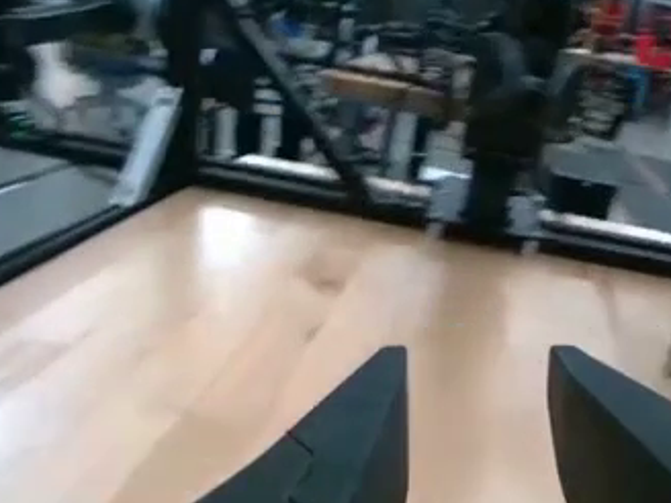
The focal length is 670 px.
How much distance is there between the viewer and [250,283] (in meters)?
0.578

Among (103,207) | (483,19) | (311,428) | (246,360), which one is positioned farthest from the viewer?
(103,207)

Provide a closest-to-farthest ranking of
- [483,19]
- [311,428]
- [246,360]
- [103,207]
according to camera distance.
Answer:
[311,428] → [246,360] → [483,19] → [103,207]

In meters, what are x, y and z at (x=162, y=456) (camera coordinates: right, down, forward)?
(-0.089, 0.108, 0.359)

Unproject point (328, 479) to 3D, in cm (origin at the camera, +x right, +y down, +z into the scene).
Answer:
(-0.1, 2.2, 6.3)

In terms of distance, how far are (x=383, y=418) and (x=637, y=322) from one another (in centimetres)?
59.1

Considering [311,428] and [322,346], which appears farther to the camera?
[322,346]

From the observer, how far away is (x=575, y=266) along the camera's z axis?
2.353 feet

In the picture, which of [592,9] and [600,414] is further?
[592,9]

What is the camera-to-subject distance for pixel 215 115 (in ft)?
2.780

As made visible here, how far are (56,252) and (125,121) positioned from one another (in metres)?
0.335

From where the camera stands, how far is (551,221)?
2.541 ft

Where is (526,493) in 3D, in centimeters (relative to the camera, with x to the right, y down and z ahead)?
(10.7, 13.6, 35.5)

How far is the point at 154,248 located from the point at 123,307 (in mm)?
122

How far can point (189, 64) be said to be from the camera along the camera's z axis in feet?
2.596

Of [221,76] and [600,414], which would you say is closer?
[600,414]

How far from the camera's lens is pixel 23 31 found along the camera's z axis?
0.845 m

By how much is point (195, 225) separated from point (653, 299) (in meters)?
0.476

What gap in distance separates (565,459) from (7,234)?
23.78 inches

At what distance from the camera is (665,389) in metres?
0.477

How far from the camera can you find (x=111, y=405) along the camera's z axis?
1.306 ft

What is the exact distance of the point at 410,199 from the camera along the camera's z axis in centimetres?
79.9

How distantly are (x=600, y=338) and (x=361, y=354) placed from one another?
0.222 metres
